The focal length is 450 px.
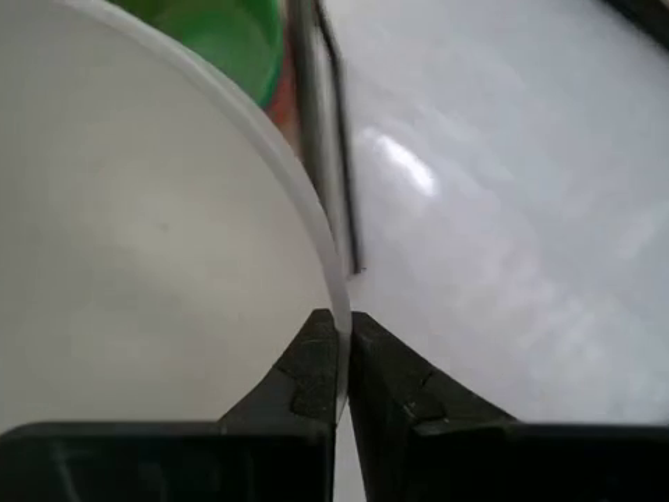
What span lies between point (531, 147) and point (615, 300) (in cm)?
14.4

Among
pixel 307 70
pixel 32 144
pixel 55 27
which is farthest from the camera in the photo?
pixel 307 70

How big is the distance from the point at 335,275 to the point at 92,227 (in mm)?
88

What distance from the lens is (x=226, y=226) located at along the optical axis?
0.128 metres

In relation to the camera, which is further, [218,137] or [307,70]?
[307,70]

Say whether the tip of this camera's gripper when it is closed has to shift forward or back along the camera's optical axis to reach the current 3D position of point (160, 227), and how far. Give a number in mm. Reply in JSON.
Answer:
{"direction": "forward", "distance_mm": 27}

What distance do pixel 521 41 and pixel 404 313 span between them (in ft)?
0.843

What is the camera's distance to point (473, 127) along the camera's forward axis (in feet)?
1.328

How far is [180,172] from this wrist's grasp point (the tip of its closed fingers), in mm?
63

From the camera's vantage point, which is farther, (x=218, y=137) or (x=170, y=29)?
(x=170, y=29)

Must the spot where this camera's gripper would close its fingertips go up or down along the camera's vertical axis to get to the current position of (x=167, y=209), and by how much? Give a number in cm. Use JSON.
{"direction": "up", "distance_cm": 3.2}

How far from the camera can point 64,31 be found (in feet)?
0.337

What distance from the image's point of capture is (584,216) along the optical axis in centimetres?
38.9

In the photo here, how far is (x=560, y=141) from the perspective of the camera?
393 mm

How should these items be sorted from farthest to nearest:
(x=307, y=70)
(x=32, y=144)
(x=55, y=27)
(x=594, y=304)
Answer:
(x=594, y=304)
(x=307, y=70)
(x=32, y=144)
(x=55, y=27)

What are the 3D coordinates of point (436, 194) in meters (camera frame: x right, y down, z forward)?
(0.090, -0.050, 0.408)

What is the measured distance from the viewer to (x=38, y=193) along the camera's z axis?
5.13 inches

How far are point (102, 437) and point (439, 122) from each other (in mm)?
413

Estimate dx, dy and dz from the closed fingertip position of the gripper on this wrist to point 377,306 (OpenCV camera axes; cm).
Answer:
(3.6, 3.1, 30.4)

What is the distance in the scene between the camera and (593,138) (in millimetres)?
390

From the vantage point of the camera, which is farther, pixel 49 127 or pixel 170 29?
pixel 170 29

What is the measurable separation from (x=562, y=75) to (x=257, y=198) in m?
0.373

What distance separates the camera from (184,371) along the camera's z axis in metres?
0.145

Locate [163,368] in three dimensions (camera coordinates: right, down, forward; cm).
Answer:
(-5.7, 3.9, 14.6)

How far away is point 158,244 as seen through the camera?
0.139 m

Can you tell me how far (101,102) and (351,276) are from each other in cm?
32.0

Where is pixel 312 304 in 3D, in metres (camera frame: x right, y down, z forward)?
(-0.006, 0.014, 0.120)
